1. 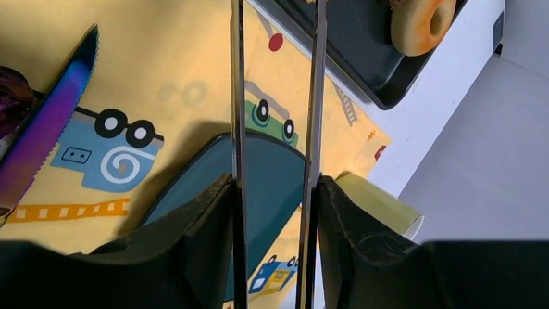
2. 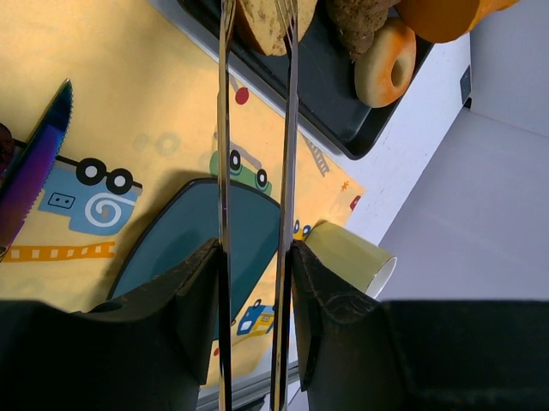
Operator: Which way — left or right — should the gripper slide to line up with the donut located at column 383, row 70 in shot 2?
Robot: Right.
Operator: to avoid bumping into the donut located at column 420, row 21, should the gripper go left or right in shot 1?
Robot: Left.
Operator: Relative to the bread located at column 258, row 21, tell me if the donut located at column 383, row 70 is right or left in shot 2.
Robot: Right.
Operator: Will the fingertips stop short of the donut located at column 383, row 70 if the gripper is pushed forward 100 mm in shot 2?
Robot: Yep.
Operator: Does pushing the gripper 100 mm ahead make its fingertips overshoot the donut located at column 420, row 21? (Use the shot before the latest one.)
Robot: Nope.
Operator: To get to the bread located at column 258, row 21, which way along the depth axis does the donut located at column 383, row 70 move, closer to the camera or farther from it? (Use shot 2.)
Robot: Closer.
